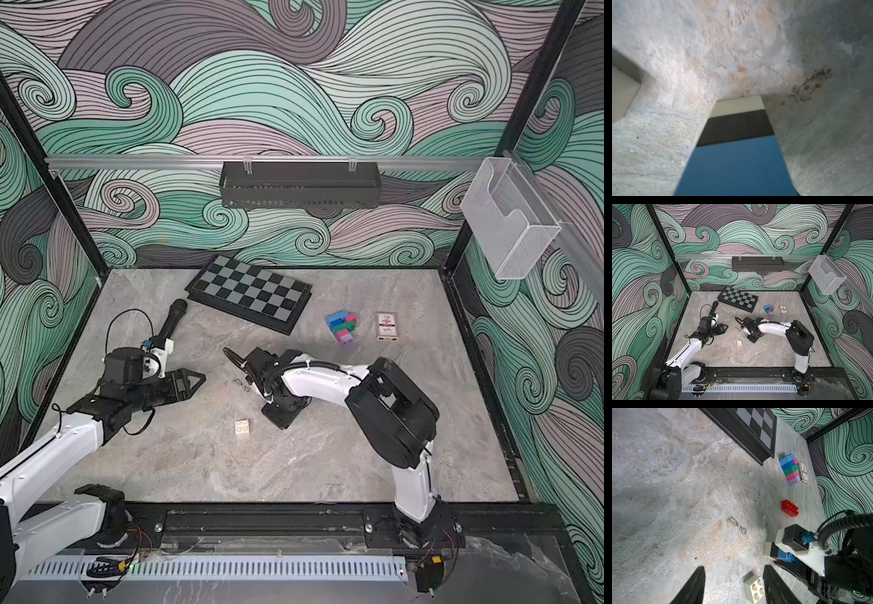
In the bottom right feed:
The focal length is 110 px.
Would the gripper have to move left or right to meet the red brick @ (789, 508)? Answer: From what I can see, right.
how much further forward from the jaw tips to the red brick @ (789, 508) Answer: About 24.7 centimetres, forward only.
